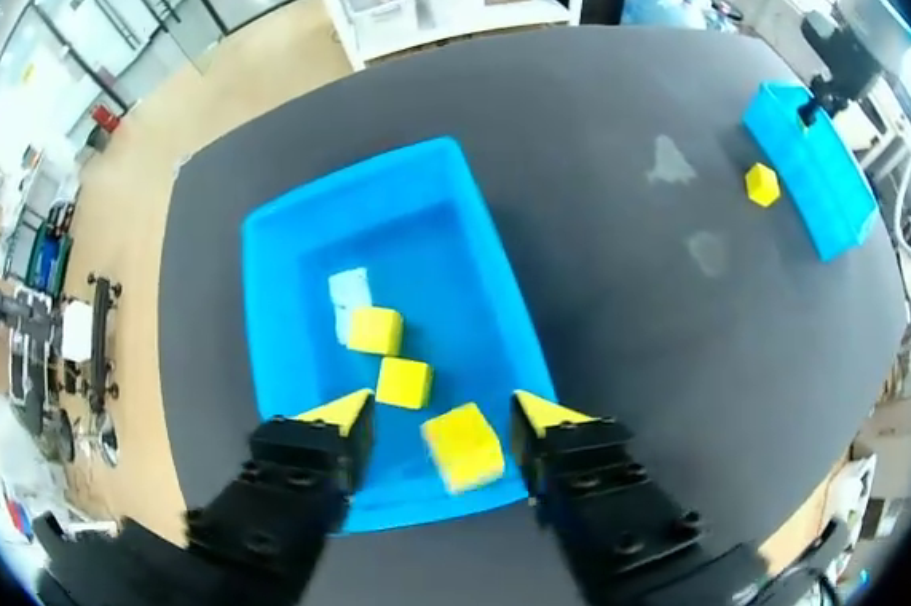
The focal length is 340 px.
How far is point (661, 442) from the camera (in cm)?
19.4
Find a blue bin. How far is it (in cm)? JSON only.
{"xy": [399, 220], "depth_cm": 28.0}
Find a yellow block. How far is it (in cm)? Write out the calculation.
Location: (374, 332)
Endpoints: (372, 353), (379, 307)
Span in pixels = sqrt((379 - 372)^2 + (353 - 307)^2) = 47 px
True span ≈ 3.1 cm
Distance = focal length * true span / span in pixels = 340 * 3.1 / 47 = 22.4 cm
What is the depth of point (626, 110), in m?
0.298
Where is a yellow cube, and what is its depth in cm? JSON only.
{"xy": [402, 381], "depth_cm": 20.6}
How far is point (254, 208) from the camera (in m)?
0.318
